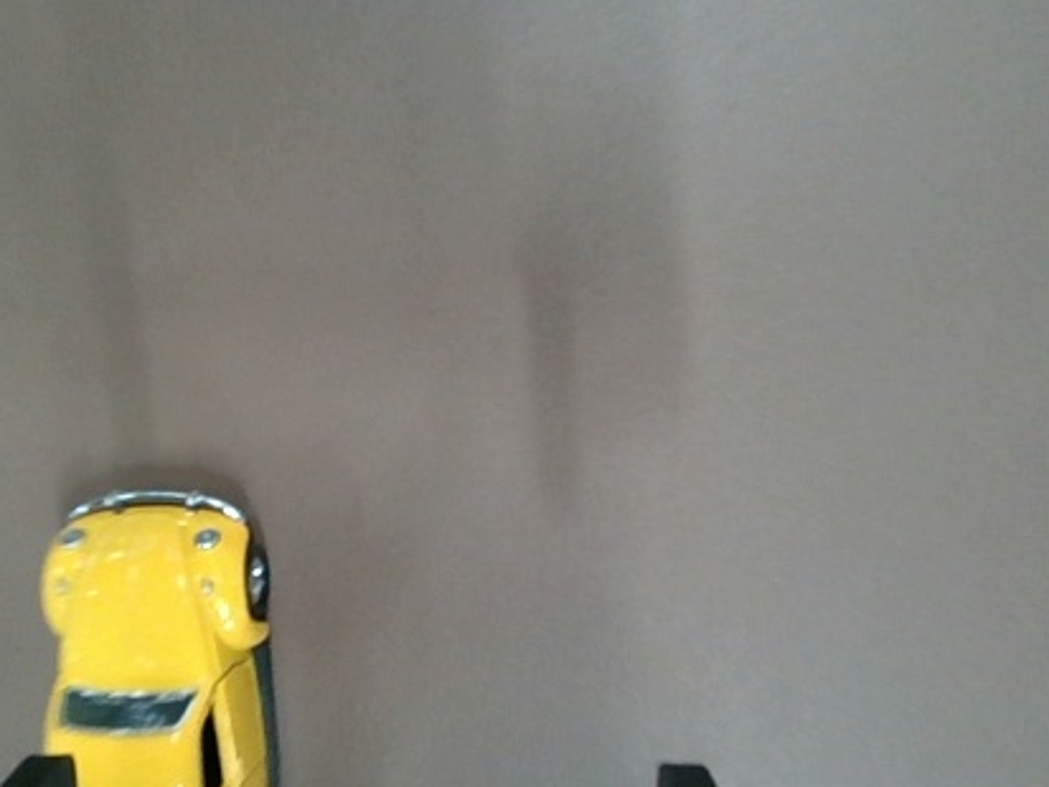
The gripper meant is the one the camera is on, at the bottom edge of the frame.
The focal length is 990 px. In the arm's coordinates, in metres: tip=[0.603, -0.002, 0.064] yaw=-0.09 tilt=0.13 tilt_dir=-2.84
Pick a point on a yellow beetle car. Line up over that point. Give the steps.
Yellow beetle car: at (156, 592)
Spot straight below the gripper: (423, 644)
Offset right in the picture ≈ -0.053 m
Offset up in the picture ≈ 0.018 m
Picture right, in the arm's axes = (cos(yaw), sin(yaw)) = (cos(-0.09), sin(-0.09)) = (0.996, -0.090)
Picture up, in the arm's axes = (-sin(yaw), cos(yaw)) = (0.090, 0.996)
Move = offset right · picture right + offset up · picture up = -0.053 · (0.996, -0.090) + 0.018 · (0.090, 0.996) = (-0.051, 0.023) m
New position = tip + move = (0.603, -0.002) + (-0.051, 0.023) = (0.552, 0.021) m
Length of the move = √((-0.051)² + 0.023²) = 0.056 m
Lined up to begin with (within 0.02 m)? 0.056 ≥ 0.02, so no
